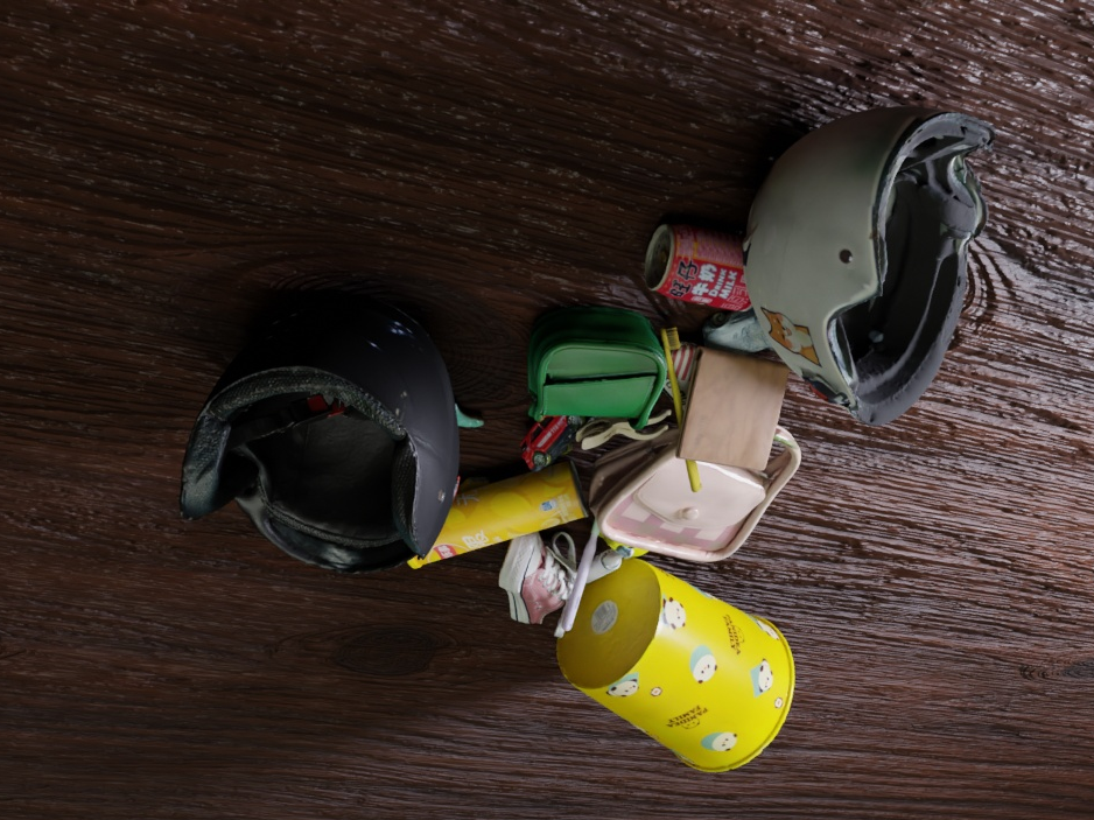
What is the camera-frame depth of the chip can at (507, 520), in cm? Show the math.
Edges: (407, 562), (585, 508)
Physical size parallel to the image plane: about 21.3 cm
Size in the image = sqrt((585 - 407)^2 + (562 - 508)^2) = 186 px
Focal length: about 1070 px
Distance from the camera = focal length * physical size / size in the image = 1070 * 21.3 / 186 = 122.5 cm
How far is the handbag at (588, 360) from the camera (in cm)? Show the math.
Edges: (527, 367), (667, 367)
Physical size parallel to the image plane: about 13.7 cm
Size in the image = 667 - 527 = 140 px
Distance from the camera = focal length * physical size / size in the image = 1070 * 13.7 / 140 = 104.7 cm
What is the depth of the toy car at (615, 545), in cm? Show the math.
Edges: (592, 523), (646, 553)
Physical size parallel to the image plane: about 7.8 cm
Size in the image = sqrt((646 - 592)^2 + (553 - 523)^2) = 62 px
Distance from the camera = focal length * physical size / size in the image = 1070 * 7.8 / 62 = 134.6 cm
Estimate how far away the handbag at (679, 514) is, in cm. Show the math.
Edges: (591, 479), (798, 468)
Physical size parallel to the image plane: about 23.0 cm
Size in the image = sqrt((798 - 591)^2 + (479 - 468)^2) = 207 px
Distance from the camera = focal length * physical size / size in the image = 1070 * 23.0 / 207 = 118.9 cm
